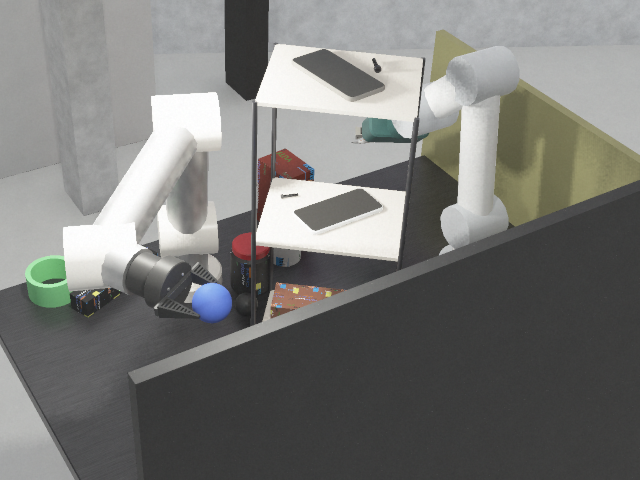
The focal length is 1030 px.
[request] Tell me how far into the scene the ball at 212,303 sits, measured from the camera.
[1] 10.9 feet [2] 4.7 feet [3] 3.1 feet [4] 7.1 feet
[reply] 2
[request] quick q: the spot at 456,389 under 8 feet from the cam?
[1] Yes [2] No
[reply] 1
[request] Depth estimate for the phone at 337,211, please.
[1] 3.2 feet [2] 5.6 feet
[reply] 2
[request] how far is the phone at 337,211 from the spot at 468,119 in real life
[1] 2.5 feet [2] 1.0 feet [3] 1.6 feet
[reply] 2
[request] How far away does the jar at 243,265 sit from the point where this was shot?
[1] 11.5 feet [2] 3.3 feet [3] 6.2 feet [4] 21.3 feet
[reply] 3
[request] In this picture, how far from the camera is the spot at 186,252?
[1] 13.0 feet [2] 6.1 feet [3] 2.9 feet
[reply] 2
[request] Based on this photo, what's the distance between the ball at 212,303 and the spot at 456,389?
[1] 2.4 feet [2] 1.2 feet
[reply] 2
